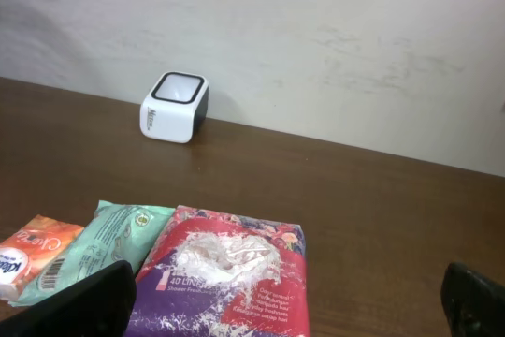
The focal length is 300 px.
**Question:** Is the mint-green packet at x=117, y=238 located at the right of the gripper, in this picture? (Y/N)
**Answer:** N

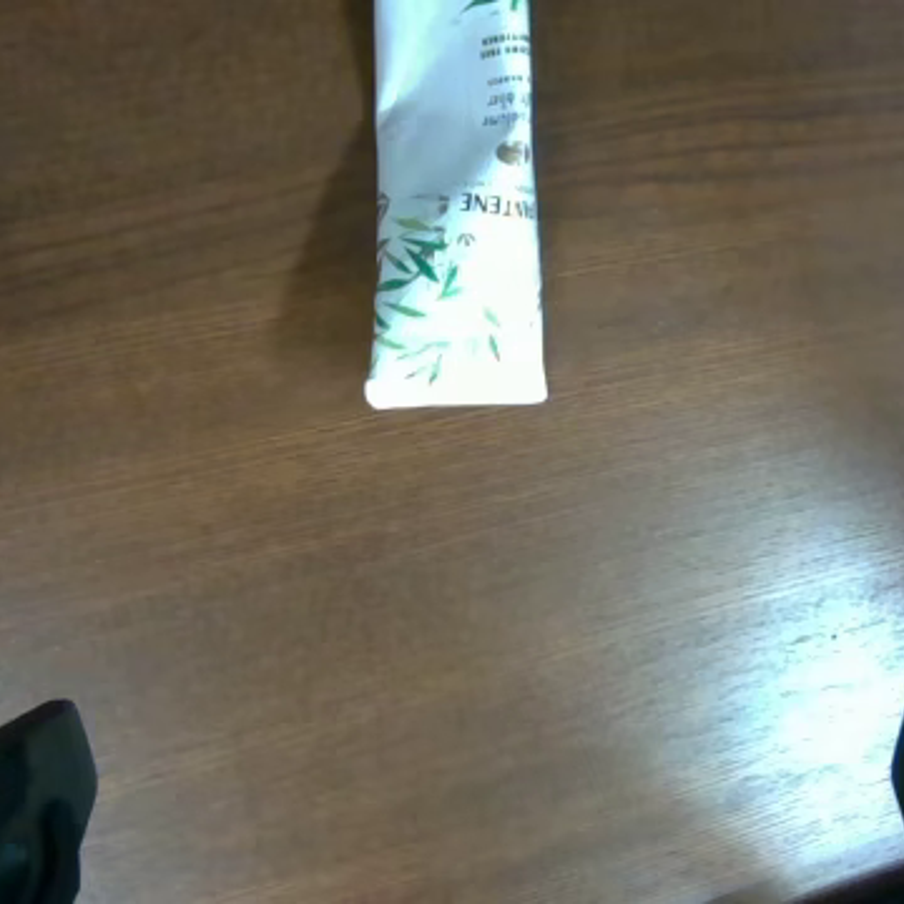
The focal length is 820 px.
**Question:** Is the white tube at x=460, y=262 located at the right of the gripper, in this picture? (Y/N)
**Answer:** N

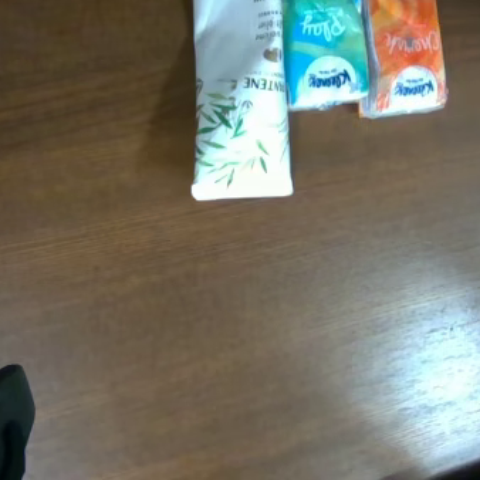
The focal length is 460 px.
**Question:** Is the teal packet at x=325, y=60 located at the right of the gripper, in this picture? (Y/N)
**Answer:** Y

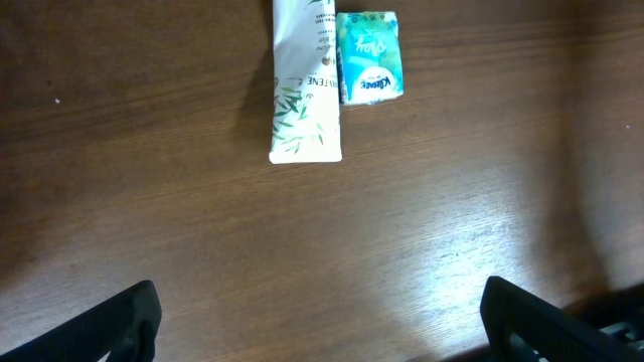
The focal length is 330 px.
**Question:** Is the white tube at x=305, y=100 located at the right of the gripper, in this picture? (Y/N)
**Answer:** N

